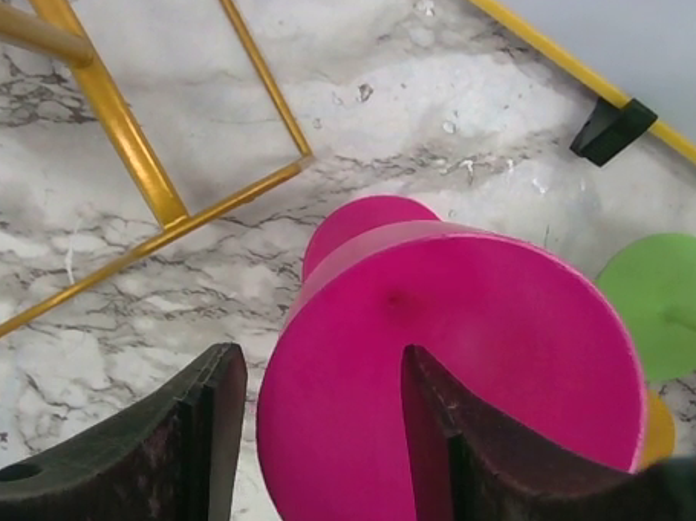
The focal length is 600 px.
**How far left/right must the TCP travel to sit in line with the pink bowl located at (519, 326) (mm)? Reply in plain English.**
The sideways correction needed to align the end effector with the pink bowl located at (519, 326) is 48 mm to the right.

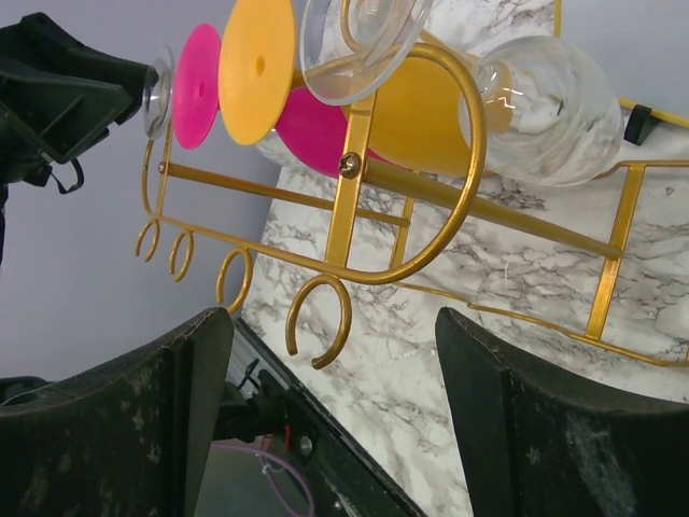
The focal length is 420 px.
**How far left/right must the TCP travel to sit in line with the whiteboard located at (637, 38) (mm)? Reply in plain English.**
The sideways correction needed to align the end effector with the whiteboard located at (637, 38) is 234 mm to the right.

